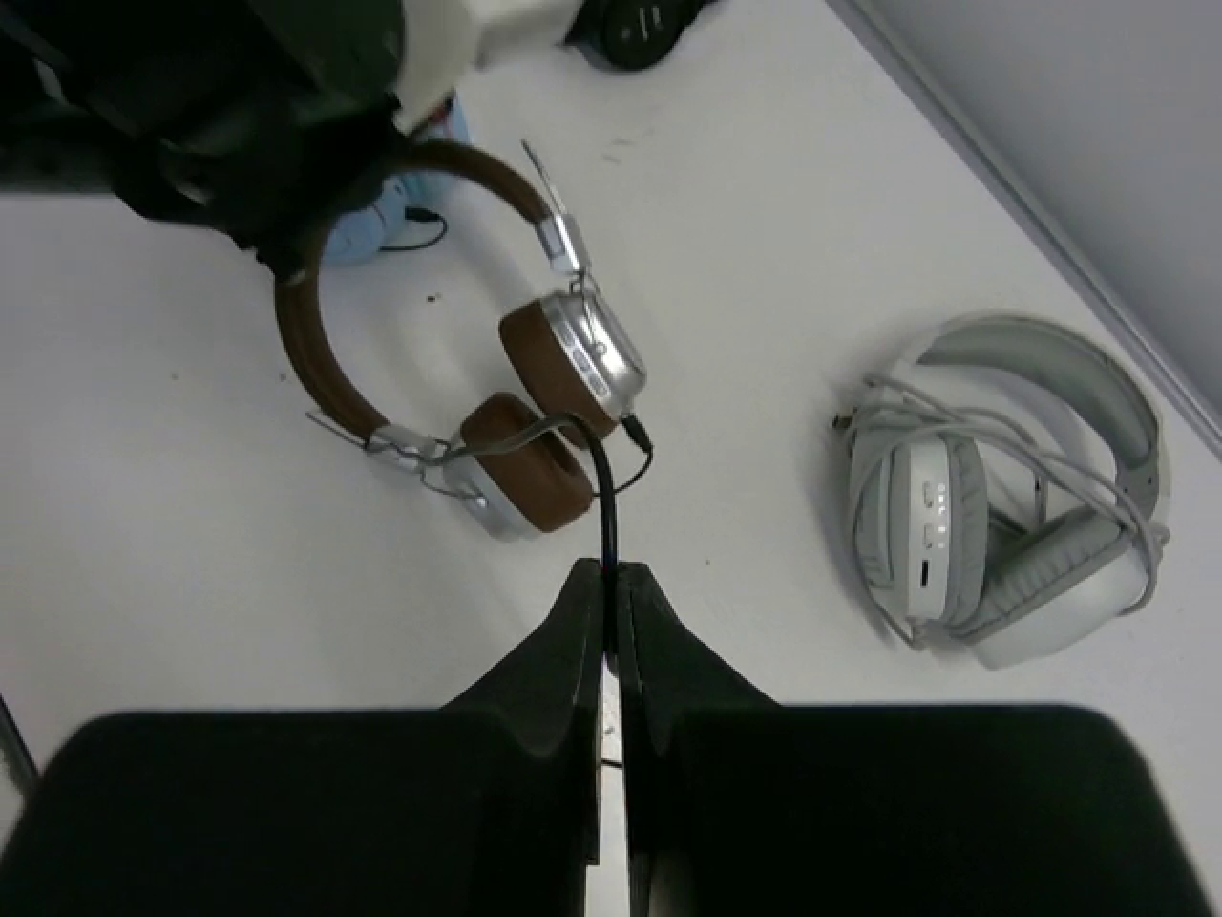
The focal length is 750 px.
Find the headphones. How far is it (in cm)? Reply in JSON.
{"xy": [1016, 600], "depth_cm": 38.8}
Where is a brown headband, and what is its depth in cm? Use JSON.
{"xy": [298, 310], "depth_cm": 32.9}
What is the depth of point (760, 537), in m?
0.460
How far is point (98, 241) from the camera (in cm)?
46.5
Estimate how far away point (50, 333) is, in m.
0.446
